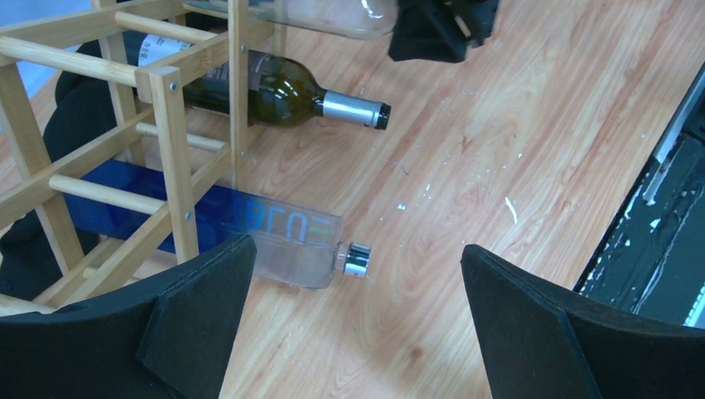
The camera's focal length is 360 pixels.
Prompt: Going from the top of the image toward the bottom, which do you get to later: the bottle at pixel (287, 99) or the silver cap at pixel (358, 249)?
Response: the silver cap

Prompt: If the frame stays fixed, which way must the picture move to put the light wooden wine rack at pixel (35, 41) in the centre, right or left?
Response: right

